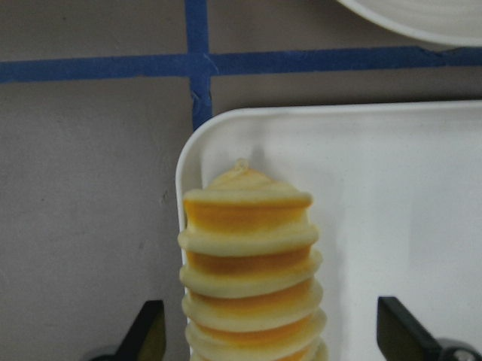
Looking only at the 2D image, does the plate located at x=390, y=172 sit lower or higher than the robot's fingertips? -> Higher.
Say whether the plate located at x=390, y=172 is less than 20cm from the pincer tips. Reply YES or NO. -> YES.
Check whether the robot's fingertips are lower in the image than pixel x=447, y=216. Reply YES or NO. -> YES.
